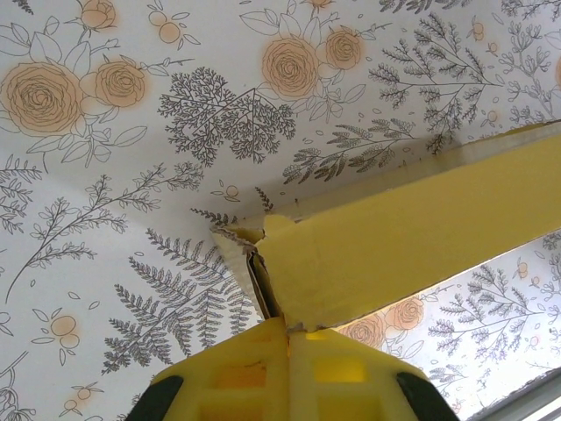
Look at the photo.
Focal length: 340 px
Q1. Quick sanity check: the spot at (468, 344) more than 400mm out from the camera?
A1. No

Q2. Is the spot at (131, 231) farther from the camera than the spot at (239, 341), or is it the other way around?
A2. The spot at (131, 231), I'd say.

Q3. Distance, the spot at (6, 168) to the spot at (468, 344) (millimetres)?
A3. Around 346mm, point to point.

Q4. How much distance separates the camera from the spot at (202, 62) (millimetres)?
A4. Around 210mm.

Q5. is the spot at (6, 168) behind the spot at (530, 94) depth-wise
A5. No

